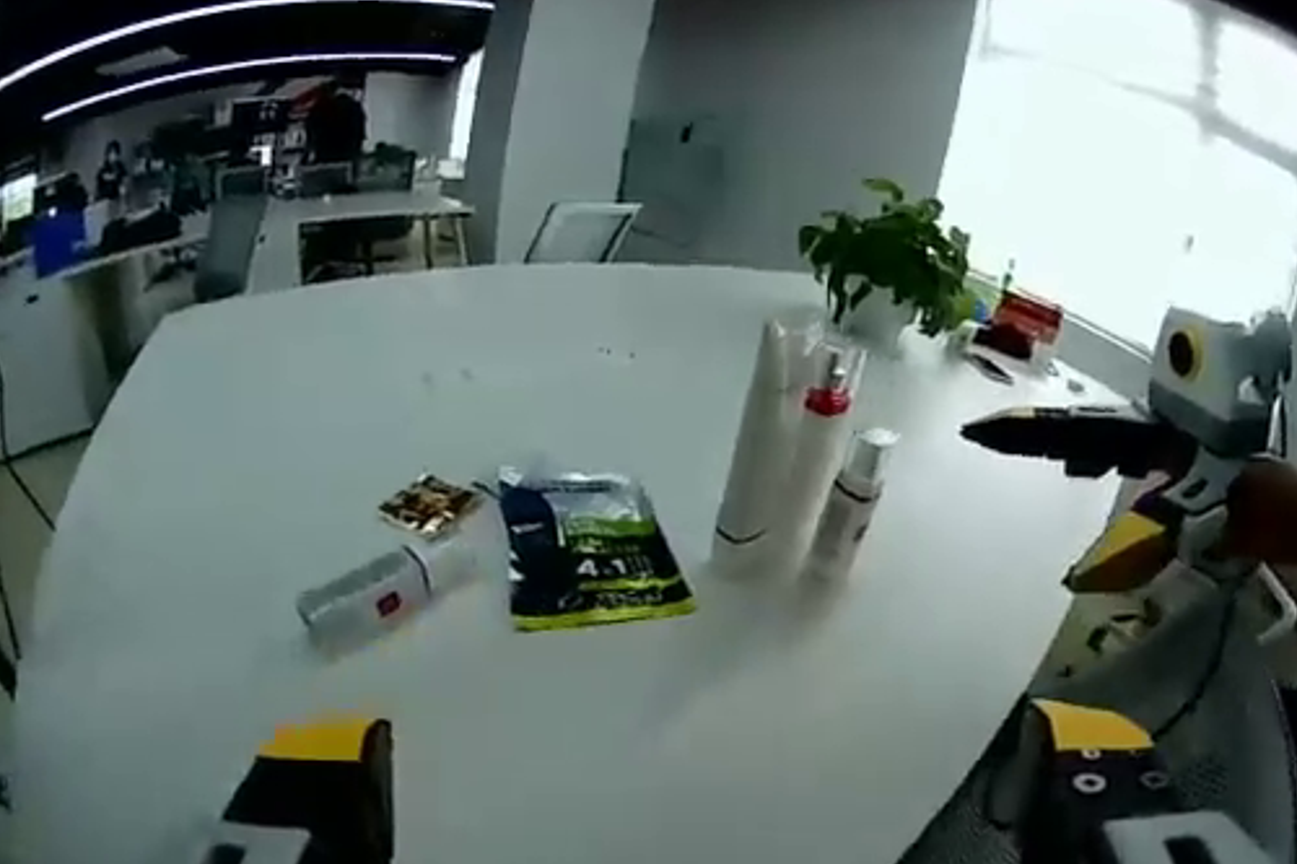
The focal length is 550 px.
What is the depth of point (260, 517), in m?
0.322
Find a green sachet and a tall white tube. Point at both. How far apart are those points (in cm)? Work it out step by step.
Green sachet: at (590, 548), depth ≈ 37.7 cm
Tall white tube: at (761, 439), depth ≈ 33.1 cm
Gap in the image plane ≈ 13.6 cm
Depth gap = 37.7 - 33.1 = 4.6 cm
Total distance = √(gap in the image plane² + depth gap²) = √(13.6² + 4.6²) = 14.4 cm
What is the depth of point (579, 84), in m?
2.389
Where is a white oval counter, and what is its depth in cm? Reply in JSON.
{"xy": [250, 496], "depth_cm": 33.6}
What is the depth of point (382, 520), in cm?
36.0
